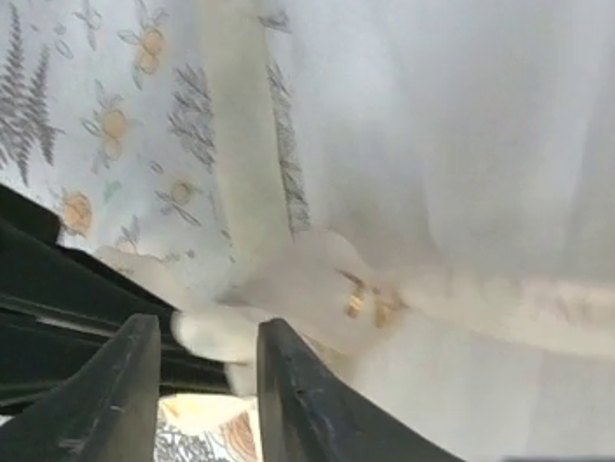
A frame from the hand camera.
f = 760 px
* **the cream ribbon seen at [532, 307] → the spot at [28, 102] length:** 240 mm
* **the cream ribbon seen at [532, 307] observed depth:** 157 mm
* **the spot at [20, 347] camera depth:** 159 mm
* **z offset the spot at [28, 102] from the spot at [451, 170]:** 146 mm
